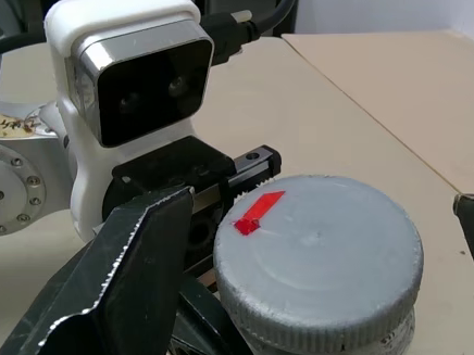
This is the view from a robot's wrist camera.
Operator: Could you tell me whether the ribbed grey lid would fit into a gap 8 centimeters wide? Yes or no?
Robot: Yes.
Operator: Distance of the ribbed grey lid from the lens? [cm]
Robot: 9.2
